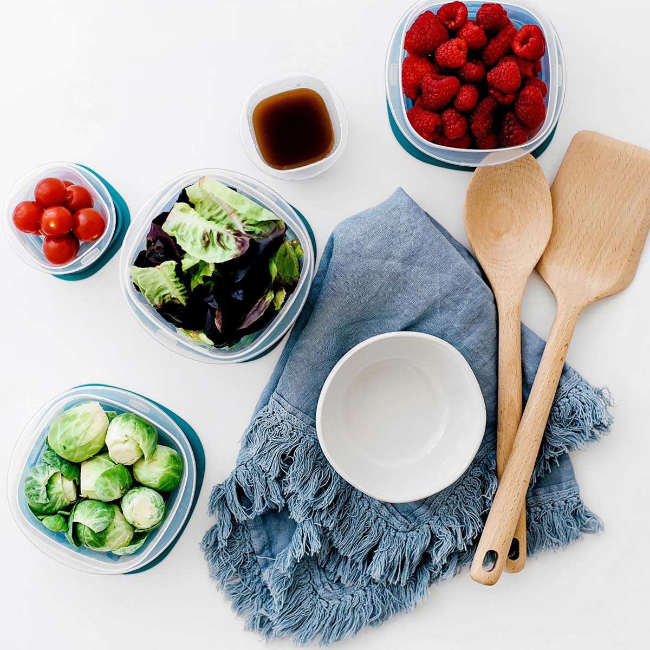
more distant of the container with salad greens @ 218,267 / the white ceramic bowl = white ceramic bowl
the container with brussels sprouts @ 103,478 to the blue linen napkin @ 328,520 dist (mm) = 167
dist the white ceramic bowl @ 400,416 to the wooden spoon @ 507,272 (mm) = 134
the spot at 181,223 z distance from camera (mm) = 570
